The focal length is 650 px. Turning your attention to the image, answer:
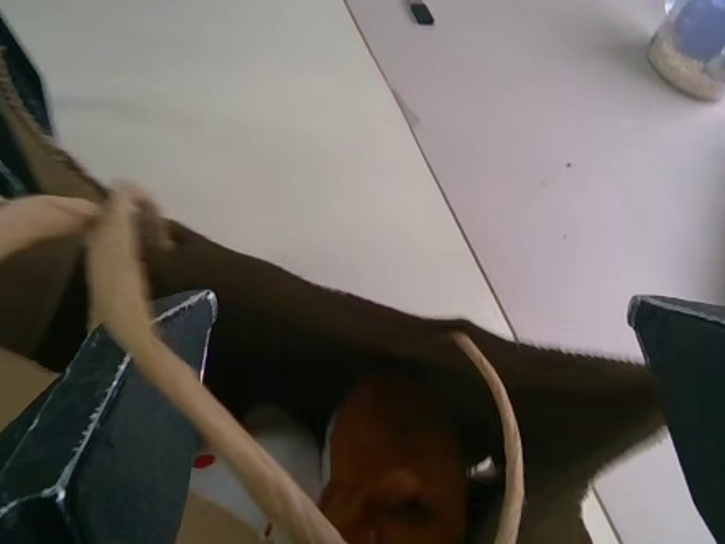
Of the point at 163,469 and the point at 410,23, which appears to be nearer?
the point at 163,469

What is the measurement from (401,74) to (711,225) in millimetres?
235

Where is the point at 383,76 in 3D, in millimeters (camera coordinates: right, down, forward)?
(15, -133, 437)

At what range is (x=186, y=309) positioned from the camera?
0.303 feet

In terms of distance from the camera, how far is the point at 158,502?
0.076 metres

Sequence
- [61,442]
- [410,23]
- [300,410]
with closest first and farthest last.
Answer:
[61,442] < [300,410] < [410,23]

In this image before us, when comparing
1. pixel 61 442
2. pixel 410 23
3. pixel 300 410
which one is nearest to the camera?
pixel 61 442

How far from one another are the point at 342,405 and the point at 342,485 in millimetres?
29

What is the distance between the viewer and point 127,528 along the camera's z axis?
0.068 meters

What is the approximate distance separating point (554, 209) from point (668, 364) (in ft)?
1.060

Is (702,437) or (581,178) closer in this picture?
(702,437)

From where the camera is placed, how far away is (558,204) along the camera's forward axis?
15.96 inches

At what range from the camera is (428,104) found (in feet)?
1.411

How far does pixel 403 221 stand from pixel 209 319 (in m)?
0.265

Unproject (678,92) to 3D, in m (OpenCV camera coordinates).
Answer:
(0.269, -0.153, 0.541)

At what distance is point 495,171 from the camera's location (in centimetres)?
40.9

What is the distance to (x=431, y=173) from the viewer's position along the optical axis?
394 mm

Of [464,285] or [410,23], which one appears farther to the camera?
[410,23]

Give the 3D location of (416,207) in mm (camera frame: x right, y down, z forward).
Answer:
(31, -37, 370)

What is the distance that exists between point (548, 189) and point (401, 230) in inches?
4.51

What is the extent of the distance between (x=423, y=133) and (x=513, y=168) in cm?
6.2

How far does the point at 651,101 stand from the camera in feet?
1.699

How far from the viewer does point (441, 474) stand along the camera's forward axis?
193mm
